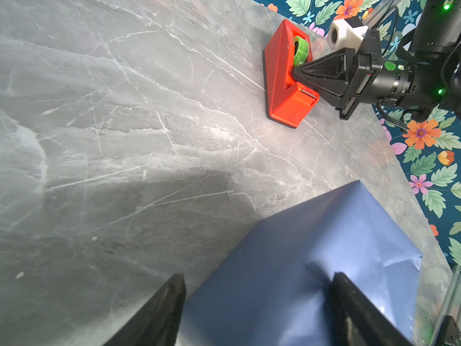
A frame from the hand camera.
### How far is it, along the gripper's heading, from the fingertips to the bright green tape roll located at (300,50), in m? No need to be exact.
Around 0.29 m to go.

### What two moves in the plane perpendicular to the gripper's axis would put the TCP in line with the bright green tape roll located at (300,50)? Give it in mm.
Move 70 mm to the right and 113 mm up.

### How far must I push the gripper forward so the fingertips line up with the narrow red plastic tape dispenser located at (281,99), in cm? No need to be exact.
Still 25 cm.

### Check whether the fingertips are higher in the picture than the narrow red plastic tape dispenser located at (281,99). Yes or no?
No.

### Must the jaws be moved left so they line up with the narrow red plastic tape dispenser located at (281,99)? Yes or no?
No

